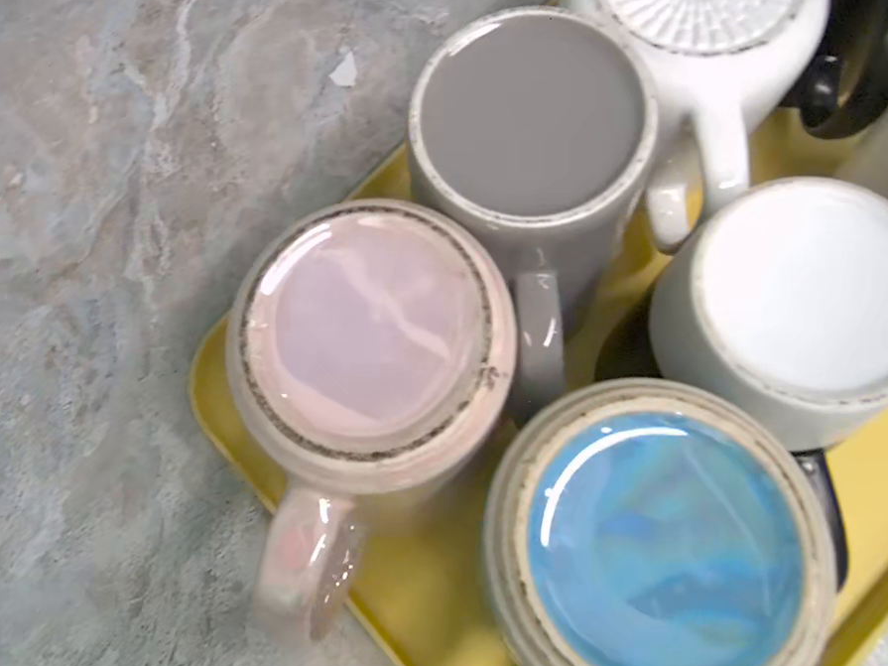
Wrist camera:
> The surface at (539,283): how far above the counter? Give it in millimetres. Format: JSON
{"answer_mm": 88}
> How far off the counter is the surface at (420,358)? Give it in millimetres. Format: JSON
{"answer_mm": 118}
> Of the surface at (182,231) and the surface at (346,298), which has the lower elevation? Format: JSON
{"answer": "surface at (182,231)"}
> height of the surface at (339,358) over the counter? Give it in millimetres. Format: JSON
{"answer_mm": 118}
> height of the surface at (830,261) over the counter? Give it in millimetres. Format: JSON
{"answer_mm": 104}
